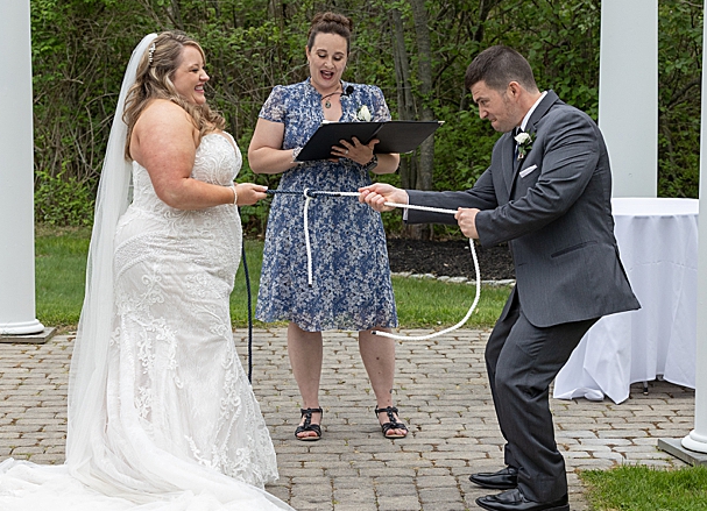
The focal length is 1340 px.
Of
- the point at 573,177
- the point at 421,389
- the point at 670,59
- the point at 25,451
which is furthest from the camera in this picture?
the point at 670,59

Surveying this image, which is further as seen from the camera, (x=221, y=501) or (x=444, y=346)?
(x=444, y=346)

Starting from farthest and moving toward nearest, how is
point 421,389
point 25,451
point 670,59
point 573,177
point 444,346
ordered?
1. point 670,59
2. point 444,346
3. point 421,389
4. point 25,451
5. point 573,177

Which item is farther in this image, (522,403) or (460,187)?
(460,187)

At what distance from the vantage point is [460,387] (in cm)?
773

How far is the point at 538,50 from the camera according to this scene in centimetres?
1362

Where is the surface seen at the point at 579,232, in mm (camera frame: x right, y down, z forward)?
(852, -88, 5058)

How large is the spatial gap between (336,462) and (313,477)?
278 mm

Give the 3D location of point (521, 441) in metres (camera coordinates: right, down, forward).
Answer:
(0.64, 0.72, 5.16)

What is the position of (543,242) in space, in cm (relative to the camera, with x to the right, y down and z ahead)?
(72, -5, 511)

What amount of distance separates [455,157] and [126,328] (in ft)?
31.4

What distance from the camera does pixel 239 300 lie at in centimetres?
1091

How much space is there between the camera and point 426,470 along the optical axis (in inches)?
232

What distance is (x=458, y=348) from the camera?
898cm

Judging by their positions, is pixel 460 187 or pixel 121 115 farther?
pixel 460 187

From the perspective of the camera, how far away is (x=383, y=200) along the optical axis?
211 inches

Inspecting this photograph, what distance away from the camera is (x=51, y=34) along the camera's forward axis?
597 inches

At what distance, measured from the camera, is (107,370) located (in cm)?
539

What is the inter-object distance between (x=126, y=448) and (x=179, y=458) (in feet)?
0.69

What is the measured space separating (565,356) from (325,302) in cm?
145

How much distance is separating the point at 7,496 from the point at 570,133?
8.43 feet

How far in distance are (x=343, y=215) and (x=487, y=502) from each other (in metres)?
1.70

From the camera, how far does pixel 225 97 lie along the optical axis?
14621 mm
